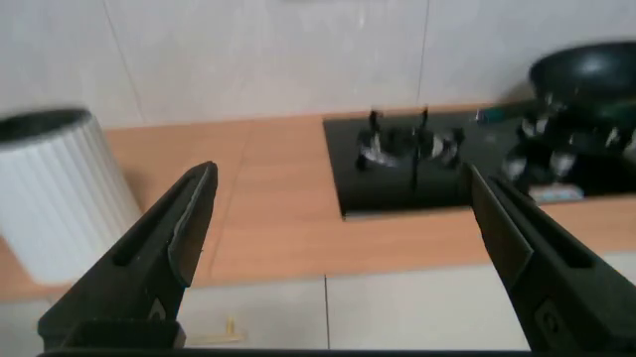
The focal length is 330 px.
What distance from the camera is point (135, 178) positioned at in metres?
0.653

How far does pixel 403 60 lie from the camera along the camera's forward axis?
2.839ft

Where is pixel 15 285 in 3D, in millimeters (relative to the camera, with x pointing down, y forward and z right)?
(150, 445, -420)

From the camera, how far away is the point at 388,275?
0.470 m

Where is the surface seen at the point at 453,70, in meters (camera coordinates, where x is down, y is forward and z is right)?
(-0.296, 0.889, 0.378)

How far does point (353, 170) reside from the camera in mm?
636

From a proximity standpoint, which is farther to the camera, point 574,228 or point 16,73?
point 16,73

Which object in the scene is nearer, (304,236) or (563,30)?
(304,236)

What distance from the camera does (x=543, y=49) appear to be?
2.858 ft

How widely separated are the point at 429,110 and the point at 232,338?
73.6 cm

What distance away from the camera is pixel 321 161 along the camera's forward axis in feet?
2.207

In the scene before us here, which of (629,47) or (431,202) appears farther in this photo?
(629,47)

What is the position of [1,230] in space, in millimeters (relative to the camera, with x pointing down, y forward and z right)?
(63, 380, -376)

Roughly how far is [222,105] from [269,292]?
61.0cm

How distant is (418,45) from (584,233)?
1.889 feet

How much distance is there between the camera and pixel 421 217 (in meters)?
0.516

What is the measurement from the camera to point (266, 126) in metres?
0.828

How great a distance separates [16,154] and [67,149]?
4.5 centimetres

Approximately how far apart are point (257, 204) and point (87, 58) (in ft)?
2.154

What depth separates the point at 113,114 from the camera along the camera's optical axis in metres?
0.914

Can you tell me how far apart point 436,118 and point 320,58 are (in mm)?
337
